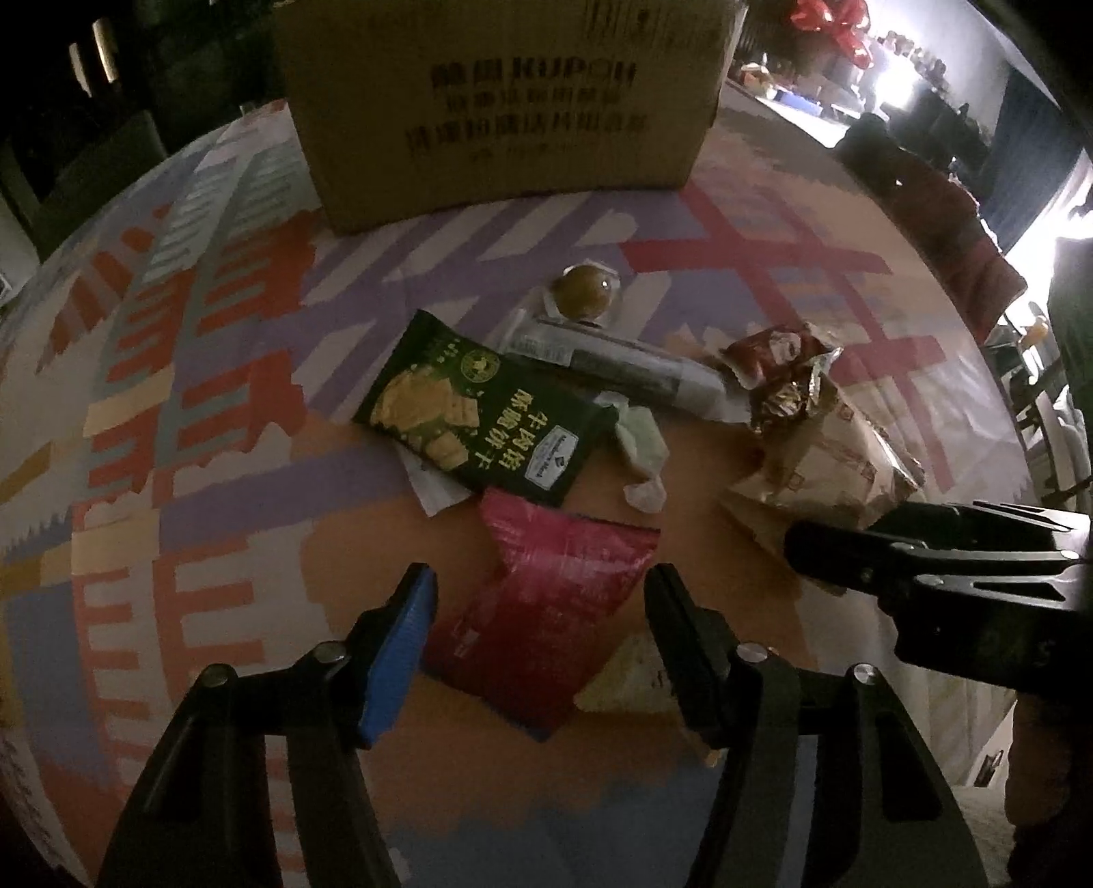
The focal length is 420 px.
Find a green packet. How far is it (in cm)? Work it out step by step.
Location: (477, 424)
Edges: (452, 478), (520, 362)
Span in the image = √((520 − 452)² + (478 − 362)²) = 134 px
Physical span ≈ 4.7 cm
Distance from the camera = focal length × physical span ÷ span in the image = 420 × 4.7 ÷ 134 = 14.7 cm
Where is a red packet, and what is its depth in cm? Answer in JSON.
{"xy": [546, 602], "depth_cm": 11.2}
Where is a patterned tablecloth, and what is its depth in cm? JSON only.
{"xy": [204, 424], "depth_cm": 15.5}
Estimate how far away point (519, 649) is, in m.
0.113
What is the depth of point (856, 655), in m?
0.135
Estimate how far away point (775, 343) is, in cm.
15.8
